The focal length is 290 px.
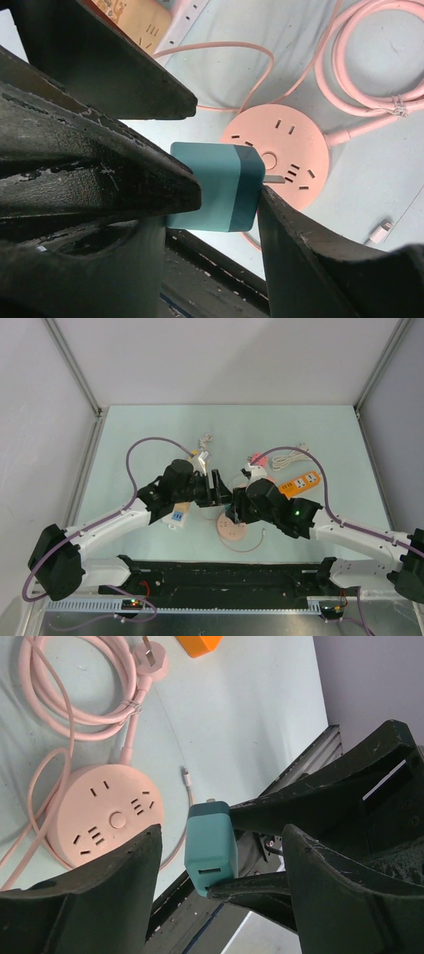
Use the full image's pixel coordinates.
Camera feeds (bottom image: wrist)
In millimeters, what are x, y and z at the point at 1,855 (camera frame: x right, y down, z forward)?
(-160, 46, 222)

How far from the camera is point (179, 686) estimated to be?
0.336 meters

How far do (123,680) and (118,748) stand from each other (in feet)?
0.214

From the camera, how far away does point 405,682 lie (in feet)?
1.816

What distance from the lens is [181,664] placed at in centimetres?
33.6

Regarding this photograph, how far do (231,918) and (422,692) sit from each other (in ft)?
1.852

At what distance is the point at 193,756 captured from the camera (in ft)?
1.171

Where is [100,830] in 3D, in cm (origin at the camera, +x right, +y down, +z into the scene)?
(-9.4, 3.1, 24.7)

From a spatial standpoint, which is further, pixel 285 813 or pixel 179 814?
pixel 179 814

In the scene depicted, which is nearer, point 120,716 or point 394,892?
point 394,892

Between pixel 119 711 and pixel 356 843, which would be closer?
pixel 356 843

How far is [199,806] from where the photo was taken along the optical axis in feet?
0.584

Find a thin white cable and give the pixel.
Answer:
(185, 773)

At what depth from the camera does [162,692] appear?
1.046ft

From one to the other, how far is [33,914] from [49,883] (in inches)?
1.17

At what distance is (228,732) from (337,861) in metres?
0.329

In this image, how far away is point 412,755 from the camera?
14.3 cm

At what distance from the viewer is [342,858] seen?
96 mm
